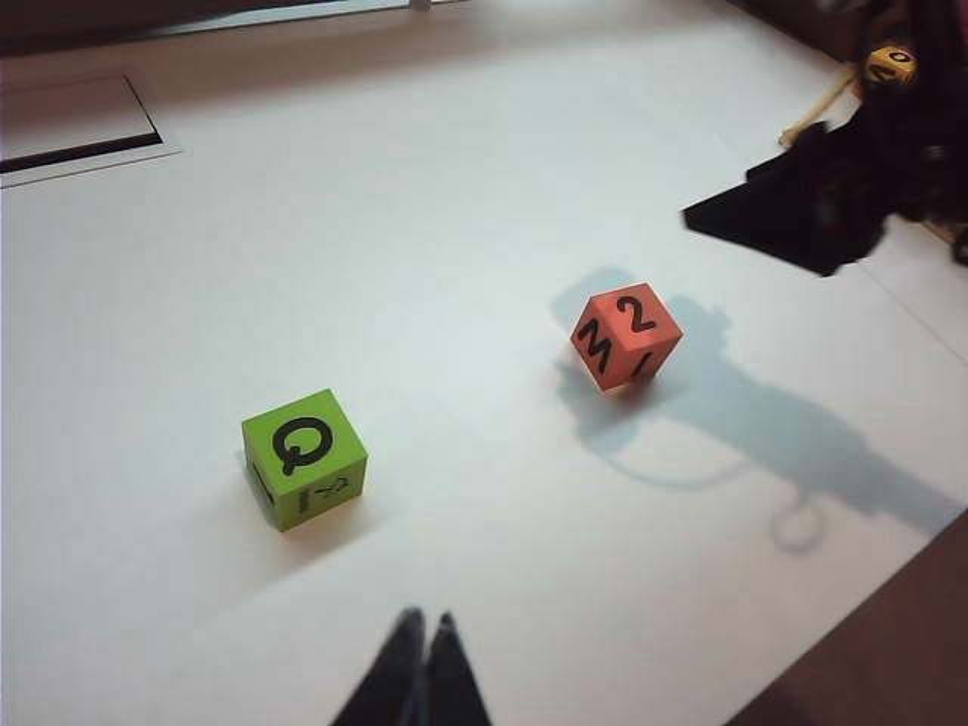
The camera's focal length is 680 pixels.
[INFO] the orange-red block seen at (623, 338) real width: 0.072 metres
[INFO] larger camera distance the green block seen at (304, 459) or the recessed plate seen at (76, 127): the recessed plate
